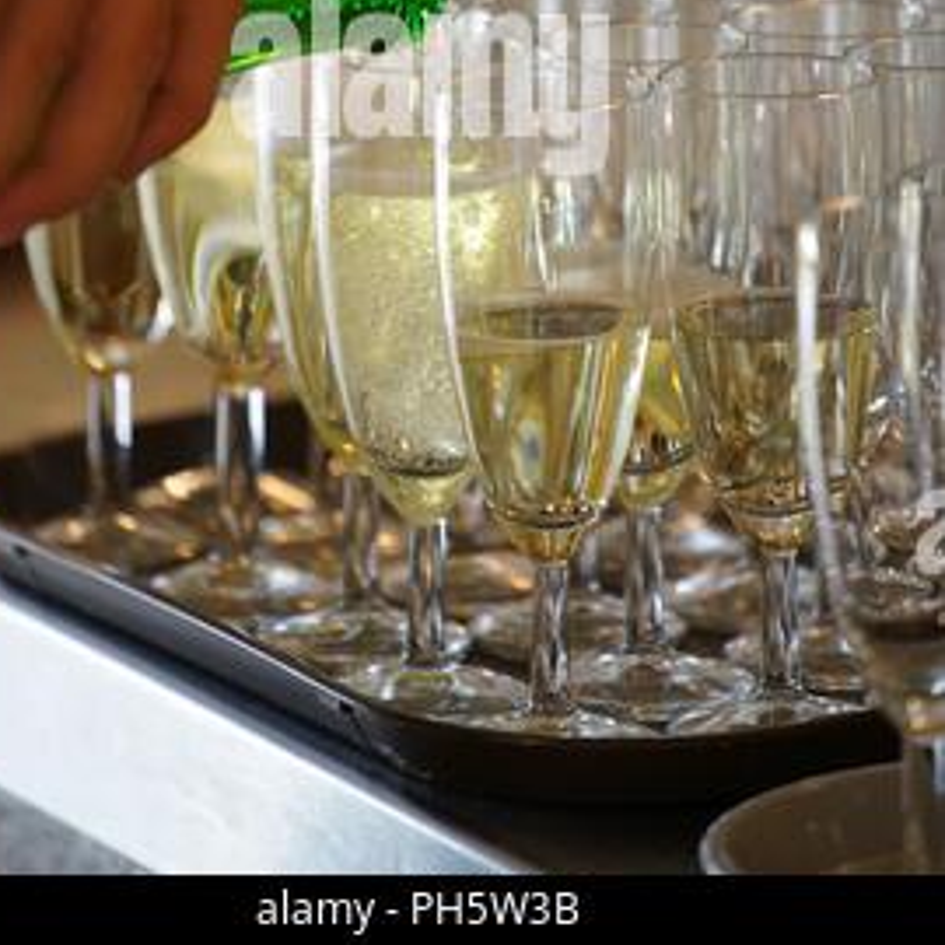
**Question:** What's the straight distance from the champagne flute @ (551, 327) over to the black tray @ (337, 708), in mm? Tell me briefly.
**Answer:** distance from the champagne flute @ (551, 327) to the black tray @ (337, 708) is roughly 117 mm

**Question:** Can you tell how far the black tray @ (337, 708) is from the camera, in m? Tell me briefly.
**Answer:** The distance from the camera to the black tray @ (337, 708) is 1.67 m.

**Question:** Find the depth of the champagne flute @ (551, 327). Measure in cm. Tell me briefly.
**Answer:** Relative to the camera, the champagne flute @ (551, 327) sits at a depth of 166 cm.

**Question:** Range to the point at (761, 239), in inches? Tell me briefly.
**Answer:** The z-distance from the camera to the point at (761, 239) is 66 in.

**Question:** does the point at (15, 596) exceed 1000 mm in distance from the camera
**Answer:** Yep.

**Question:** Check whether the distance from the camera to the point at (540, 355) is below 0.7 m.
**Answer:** Nope.

